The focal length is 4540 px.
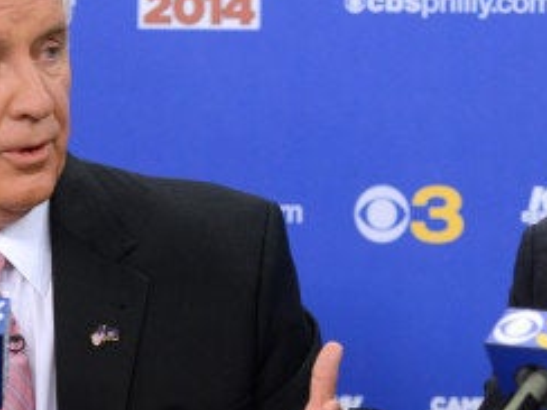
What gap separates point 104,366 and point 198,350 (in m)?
0.20

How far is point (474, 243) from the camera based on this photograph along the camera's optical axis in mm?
9867

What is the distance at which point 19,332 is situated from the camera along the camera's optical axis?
24.8 feet

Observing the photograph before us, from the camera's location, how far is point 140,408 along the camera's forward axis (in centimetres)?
758

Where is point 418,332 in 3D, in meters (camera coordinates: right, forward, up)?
(0.32, 9.88, -0.28)

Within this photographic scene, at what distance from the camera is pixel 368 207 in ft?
32.6

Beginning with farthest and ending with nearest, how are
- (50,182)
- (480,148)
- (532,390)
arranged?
(480,148) → (50,182) → (532,390)

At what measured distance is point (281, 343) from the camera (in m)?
7.81

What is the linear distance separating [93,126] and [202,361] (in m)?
2.42

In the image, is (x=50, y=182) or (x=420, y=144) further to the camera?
(x=420, y=144)

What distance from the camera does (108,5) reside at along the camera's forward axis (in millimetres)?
10044

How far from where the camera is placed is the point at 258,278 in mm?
7815

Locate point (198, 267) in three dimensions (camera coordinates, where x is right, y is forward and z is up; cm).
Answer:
(-13, 776, -11)

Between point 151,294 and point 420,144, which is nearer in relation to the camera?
point 151,294

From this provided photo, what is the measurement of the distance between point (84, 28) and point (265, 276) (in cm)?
231

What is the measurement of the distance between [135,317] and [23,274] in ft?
0.66

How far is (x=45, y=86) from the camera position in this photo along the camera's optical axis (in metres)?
7.48

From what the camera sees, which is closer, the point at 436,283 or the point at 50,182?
the point at 50,182

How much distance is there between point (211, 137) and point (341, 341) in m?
0.53

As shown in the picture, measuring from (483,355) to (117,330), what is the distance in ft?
7.84

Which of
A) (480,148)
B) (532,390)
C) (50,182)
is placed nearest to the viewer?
(532,390)

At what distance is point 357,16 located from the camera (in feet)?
32.7

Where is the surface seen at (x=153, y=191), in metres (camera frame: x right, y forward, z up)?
(-0.21, 8.00, 0.02)
